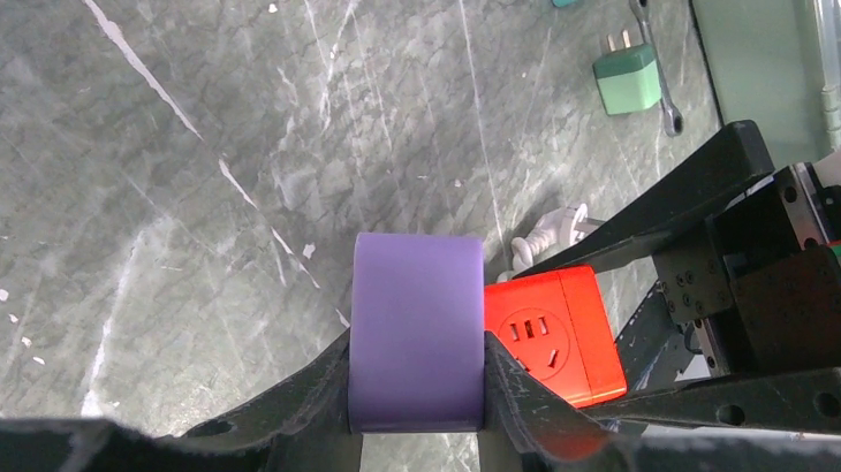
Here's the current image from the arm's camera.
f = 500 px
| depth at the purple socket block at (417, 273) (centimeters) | 11.8 |
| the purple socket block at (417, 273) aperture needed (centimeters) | 3.0 |
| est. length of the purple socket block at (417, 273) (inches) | 1.8 |
